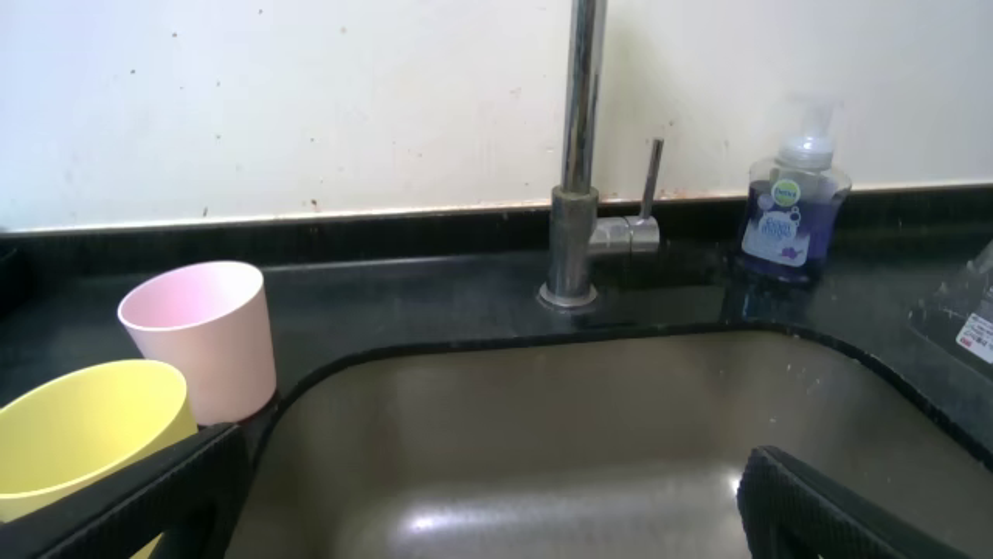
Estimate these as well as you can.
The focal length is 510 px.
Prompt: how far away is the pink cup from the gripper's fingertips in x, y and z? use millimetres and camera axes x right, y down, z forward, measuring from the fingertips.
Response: (-160, -3, 181)

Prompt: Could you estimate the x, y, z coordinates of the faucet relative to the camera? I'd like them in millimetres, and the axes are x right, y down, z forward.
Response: (64, -98, 389)

